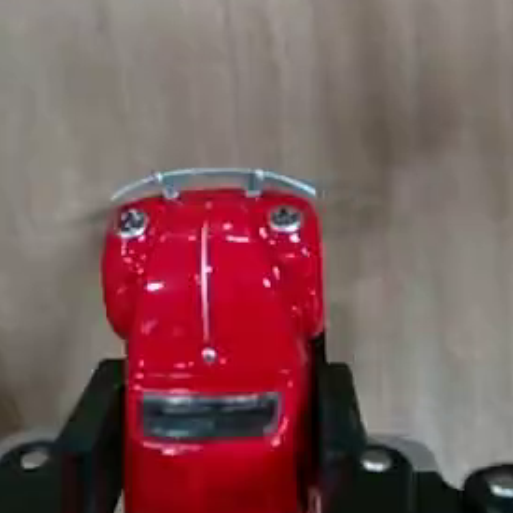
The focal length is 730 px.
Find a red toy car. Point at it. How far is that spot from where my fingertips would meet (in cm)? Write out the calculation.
Where the fingertips would meet: pixel (228, 398), depth: about 15.6 cm
Red toy car: pixel (211, 273), depth: about 13.4 cm
Ahead = object depth - fingertip depth = 13.4 - 15.6 = -2.2 cm
Right of the fingertips: about -0.2 cm
Down from the fingertips: about -3.0 cm
Straight-line distance = sqrt(ahead^2 + right^2 + down^2) = sqrt((-2.2)^2 + (-0.2)^2 + (-3.0)^2) = 3.7 cm
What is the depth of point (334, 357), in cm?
18.5
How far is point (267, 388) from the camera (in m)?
0.125
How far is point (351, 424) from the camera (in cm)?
12.2
